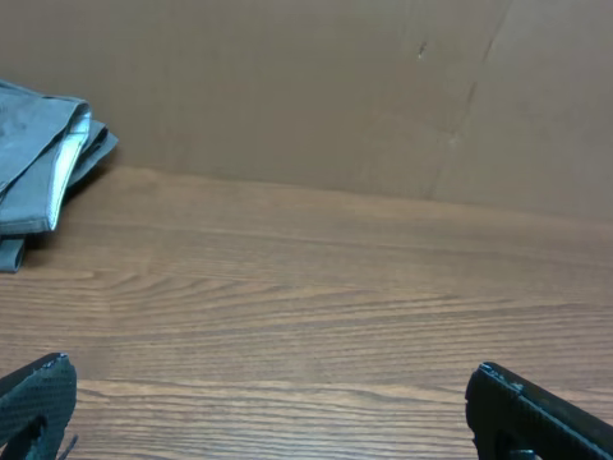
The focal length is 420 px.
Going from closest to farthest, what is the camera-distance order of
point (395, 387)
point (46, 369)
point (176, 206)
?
point (46, 369) → point (395, 387) → point (176, 206)

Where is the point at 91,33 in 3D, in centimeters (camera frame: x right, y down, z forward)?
(-25.9, -23.6, 47.7)

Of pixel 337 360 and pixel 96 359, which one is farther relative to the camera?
pixel 337 360

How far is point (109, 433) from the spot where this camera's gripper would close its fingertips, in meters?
0.205

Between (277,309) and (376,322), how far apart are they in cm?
9.3

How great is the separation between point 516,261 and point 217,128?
1.435ft

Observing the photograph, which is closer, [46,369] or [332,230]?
[46,369]

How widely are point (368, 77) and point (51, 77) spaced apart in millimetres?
410

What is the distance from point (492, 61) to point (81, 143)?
1.789 feet

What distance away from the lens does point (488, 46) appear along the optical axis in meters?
0.582

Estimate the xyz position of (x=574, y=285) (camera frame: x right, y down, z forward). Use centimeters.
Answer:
(33.2, 6.9, 53.9)

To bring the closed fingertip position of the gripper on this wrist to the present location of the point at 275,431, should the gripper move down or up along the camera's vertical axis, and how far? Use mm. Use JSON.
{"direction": "down", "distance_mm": 98}

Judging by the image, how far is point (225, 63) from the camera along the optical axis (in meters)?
0.526

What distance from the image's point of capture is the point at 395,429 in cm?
29.2

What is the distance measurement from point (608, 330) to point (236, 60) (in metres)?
0.527

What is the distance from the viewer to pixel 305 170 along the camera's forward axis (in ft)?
2.064

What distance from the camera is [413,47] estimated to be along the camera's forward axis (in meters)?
0.562

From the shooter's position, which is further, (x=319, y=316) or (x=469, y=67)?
(x=469, y=67)

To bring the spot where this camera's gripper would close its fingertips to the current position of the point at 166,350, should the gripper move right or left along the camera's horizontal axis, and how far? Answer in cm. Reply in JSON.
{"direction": "left", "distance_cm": 9.8}

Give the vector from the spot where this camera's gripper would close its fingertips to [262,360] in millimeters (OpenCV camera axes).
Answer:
(-26, 67, 225)

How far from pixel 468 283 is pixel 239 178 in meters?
0.340

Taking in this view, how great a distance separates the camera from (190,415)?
0.264 m

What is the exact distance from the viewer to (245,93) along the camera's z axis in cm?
55.2

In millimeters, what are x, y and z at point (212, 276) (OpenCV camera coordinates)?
(-92, 45, 397)

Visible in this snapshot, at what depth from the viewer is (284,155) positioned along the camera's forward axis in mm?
609

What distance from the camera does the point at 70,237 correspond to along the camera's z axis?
40.3 centimetres

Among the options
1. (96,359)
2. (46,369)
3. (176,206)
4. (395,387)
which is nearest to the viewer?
(46,369)
